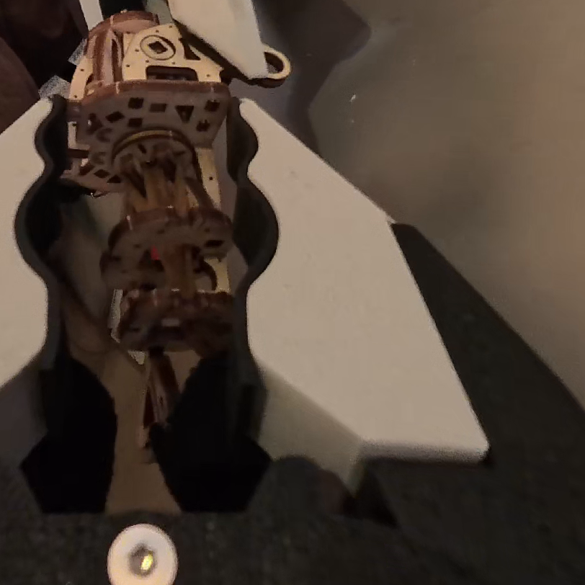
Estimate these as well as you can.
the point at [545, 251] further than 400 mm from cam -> nope
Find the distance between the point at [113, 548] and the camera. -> 5.5 cm.
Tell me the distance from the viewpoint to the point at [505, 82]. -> 17.4 cm, roughly.
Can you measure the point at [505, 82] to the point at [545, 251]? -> They're about 5.1 cm apart.
